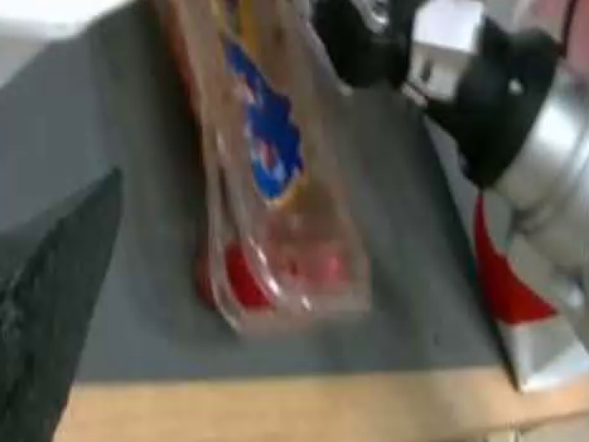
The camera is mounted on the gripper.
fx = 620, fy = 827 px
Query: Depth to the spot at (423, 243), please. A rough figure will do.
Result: 48 centimeters or so.
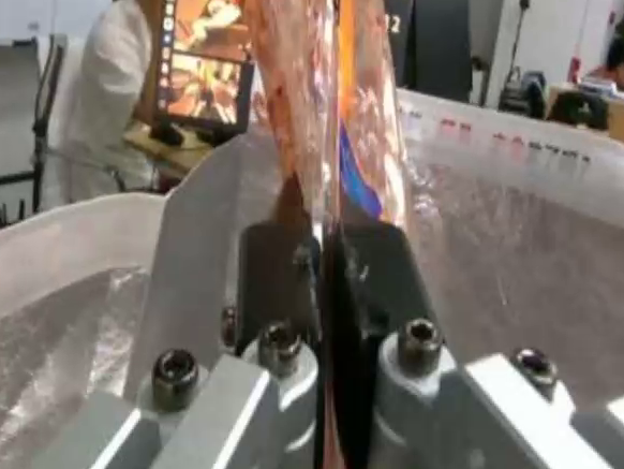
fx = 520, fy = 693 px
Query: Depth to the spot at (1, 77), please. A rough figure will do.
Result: 252 centimeters or so.
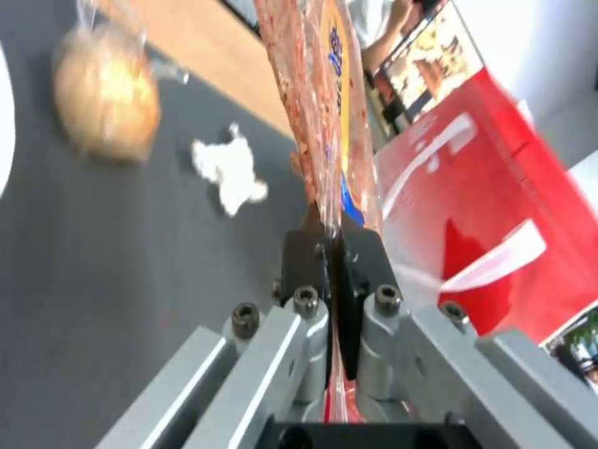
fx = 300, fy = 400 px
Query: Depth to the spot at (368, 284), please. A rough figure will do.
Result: 10 centimeters or so.
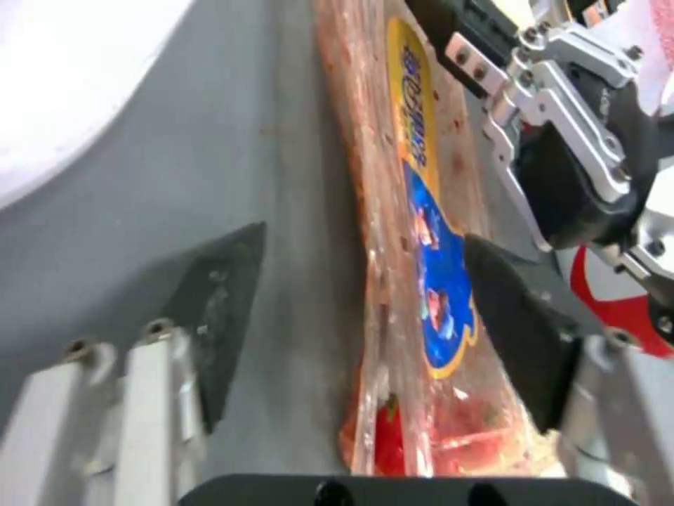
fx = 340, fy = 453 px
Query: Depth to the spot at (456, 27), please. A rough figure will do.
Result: 16 centimeters or so.
